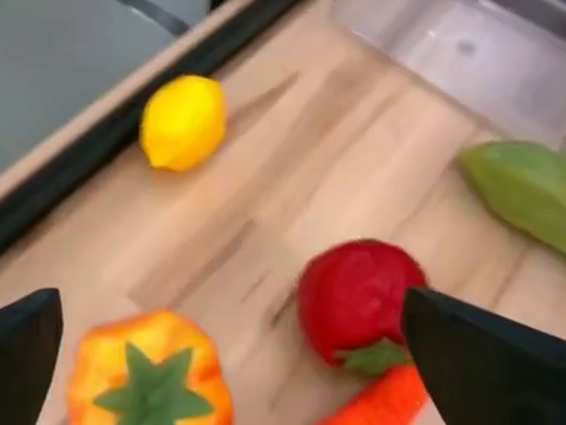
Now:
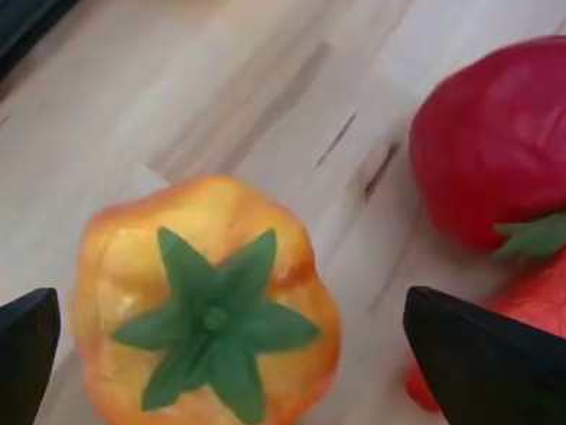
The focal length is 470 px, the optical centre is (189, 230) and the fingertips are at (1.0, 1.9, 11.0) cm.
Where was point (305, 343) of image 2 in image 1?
[206, 416]
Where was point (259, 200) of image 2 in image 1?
[187, 328]
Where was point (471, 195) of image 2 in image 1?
[324, 331]
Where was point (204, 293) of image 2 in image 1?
[148, 381]
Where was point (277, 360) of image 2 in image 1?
out of view
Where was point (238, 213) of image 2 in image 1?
[173, 335]
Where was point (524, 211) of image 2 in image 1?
[348, 344]
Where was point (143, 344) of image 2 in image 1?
[110, 408]
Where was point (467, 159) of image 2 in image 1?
[325, 307]
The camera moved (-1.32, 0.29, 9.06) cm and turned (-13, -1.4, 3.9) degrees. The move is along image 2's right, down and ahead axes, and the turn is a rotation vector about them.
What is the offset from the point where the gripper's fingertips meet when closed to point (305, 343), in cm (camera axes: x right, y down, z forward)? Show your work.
Match in image 1: (206, 416)
Lens distortion: small
Corrected for the turn = (206, 416) rotated by (13, 1.4, -3.9) degrees = (225, 299)
Parallax in x = 225 - 305 = -80 px
Pixels from centre = 225 - 189 = 36 px
Depth = (focal length * move right - pixels from centre * move ahead) / parallax = (470 * (-1.32) - 36 * 9.06) / (-80) = (-620.4 - 326.16) / (-80) = -946.56 / (-80) = 11.8 cm
Right of the camera = (x - centre x) * depth / focal length = (305 - 189) * 11.8 / 470 = 2.9 cm
Down from the camera = (y - centre y) * depth / focal length = (343 - 230) * 11.8 / 470 = 2.8 cm
Offset = (right, down, depth) - fingertips = (2.9, 2.8, 11.8) - (1.0, 1.9, 11.0) = (1.9, 0.9, 0.8) cm
Would closing now pinch that exact spot? maybe
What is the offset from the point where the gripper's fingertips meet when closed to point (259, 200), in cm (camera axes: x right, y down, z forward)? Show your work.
Match in image 1: (187, 328)
Lens distortion: small
Corrected for the turn = (187, 328) rotated by (13, 1.4, -3.9) degrees = (201, 220)
Parallax in x = 201 - 259 = -58 px
Pixels from centre = 201 - 189 = 12 px
Depth = (focal length * move right - pixels from centre * move ahead) / parallax = (470 * (-1.32) - 12 * 9.06) / (-58) = (-620.4 - 108.72) / (-58) = -729.12 / (-58) = 12.6 cm
Right of the camera = (x - centre x) * depth / focal length = (259 - 189) * 12.6 / 470 = 1.9 cm
Down from the camera = (y - centre y) * depth / focal length = (200 - 230) * 12.6 / 470 = -0.8 cm
Offset = (right, down, depth) - fingertips = (1.9, -0.8, 12.6) - (1.0, 1.9, 11.0) = (0.9, -2.7, 1.6) cm
Would closing now pinch that exact spot? no
